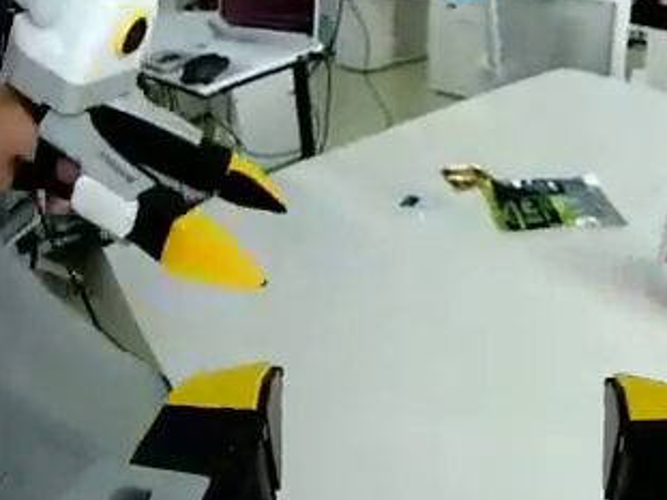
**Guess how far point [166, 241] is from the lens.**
Its depth is about 195 mm.

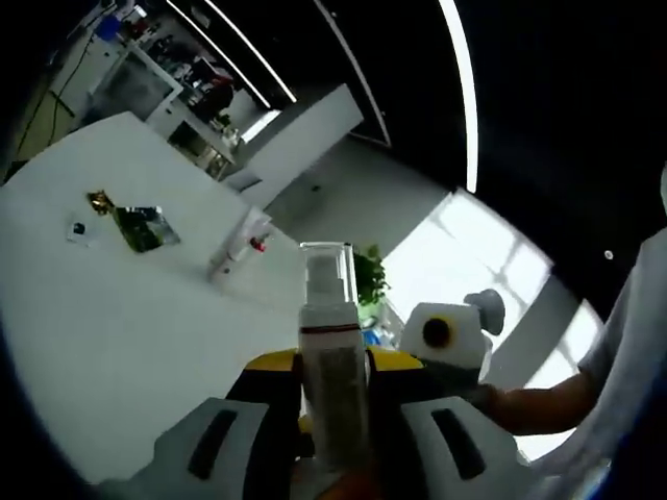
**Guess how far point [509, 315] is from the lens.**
Its depth is about 1829 mm.

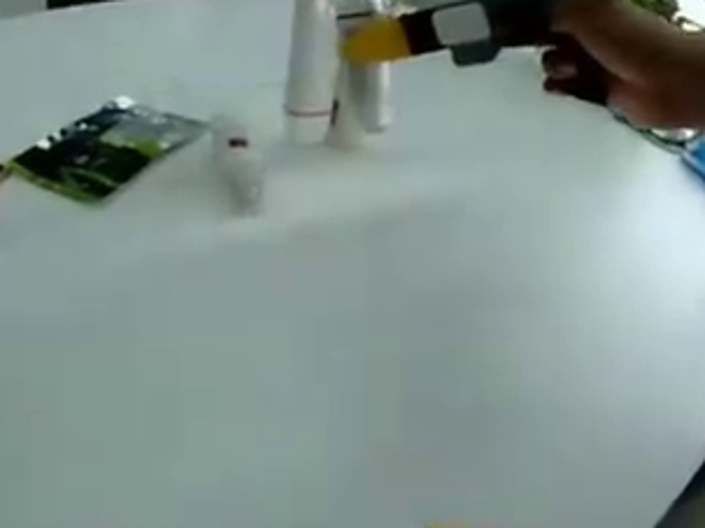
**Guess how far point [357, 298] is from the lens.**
Its depth is about 298 mm.

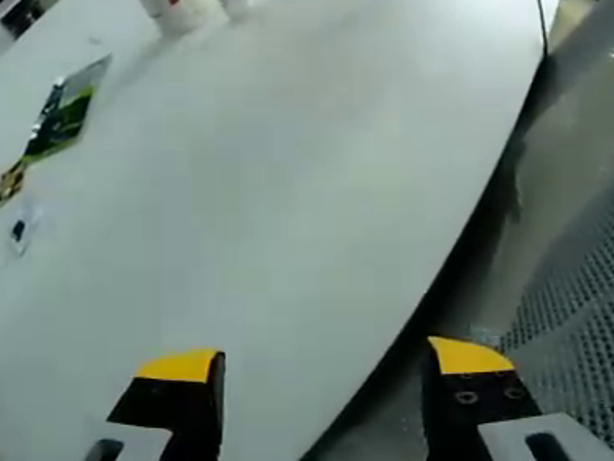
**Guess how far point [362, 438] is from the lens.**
Its depth is about 170 mm.

